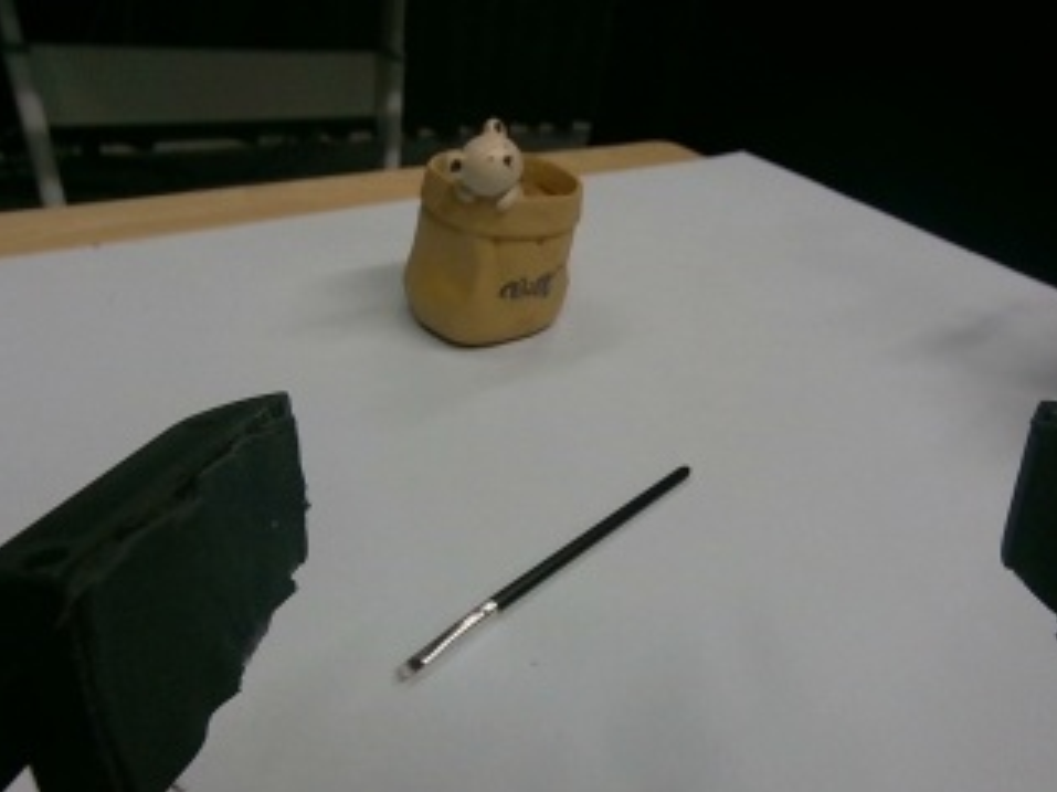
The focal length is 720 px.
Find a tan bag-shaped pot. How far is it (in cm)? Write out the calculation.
Position in the image: (485, 266)
Edge pixels: (414, 235), (564, 261)
Span in the image = sqrt((564 - 414)^2 + (261 - 235)^2) = 152 px
Physical span ≈ 7.4 cm
Depth = focal length * physical span / span in the image = 720 * 7.4 / 152 = 35.1 cm
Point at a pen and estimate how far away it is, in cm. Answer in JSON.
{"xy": [604, 528], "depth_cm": 27.1}
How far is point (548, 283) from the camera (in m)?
0.360
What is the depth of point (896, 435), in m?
0.368
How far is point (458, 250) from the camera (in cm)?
33.1
